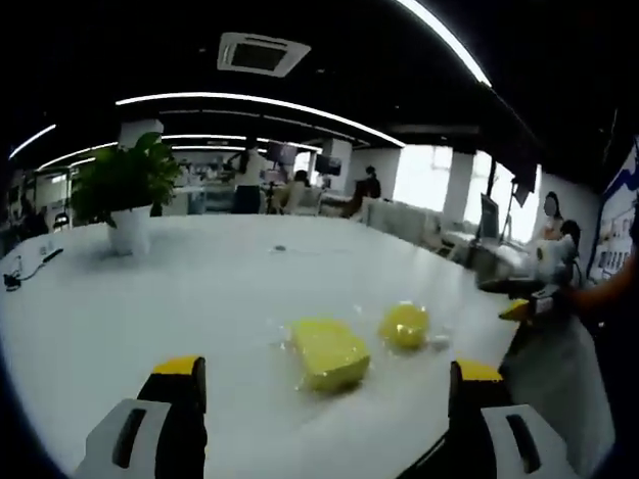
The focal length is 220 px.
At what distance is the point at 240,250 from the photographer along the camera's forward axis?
1.885ft

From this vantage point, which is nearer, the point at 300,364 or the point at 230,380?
the point at 230,380

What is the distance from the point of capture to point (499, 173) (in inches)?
127.96

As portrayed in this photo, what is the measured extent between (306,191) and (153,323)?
2.859 metres

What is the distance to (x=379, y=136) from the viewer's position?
491.8 cm

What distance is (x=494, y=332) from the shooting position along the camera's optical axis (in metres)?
0.317

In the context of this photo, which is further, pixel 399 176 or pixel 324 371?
pixel 399 176

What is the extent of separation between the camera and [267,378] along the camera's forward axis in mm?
197

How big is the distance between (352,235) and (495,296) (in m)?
0.649

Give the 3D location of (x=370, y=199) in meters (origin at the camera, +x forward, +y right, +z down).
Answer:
(1.356, 0.326, -0.260)

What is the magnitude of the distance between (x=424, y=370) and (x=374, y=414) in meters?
0.109

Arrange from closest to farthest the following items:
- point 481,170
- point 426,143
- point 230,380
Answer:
point 230,380 → point 481,170 → point 426,143

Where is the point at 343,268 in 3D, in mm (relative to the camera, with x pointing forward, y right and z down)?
(564, 62, 75)

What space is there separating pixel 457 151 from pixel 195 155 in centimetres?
697.7

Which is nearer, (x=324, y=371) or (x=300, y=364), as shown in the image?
(x=324, y=371)

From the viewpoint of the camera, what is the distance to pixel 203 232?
701mm

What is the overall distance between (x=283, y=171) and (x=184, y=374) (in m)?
3.629

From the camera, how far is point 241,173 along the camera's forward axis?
230.5 cm

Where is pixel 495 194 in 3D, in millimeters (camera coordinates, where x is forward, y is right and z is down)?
(3354, 3633, -1058)

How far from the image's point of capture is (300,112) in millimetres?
4517

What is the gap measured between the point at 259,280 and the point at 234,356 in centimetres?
21.4

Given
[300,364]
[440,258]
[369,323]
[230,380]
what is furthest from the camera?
[440,258]

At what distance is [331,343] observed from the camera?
0.715 ft
